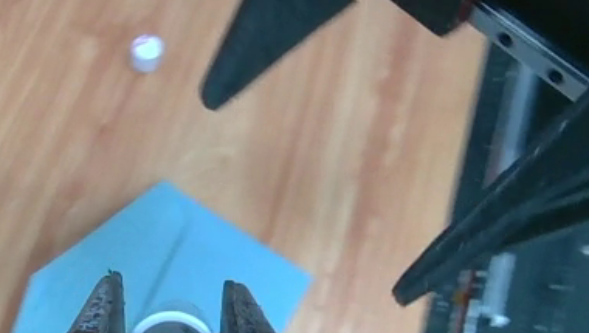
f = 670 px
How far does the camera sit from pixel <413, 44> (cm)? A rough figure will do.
57 cm

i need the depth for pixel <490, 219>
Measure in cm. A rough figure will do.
19 cm

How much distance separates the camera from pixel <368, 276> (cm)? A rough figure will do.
49 cm

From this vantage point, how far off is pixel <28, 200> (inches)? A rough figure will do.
17 in

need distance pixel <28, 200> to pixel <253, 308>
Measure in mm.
361 mm

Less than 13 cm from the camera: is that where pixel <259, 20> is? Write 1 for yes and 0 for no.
0

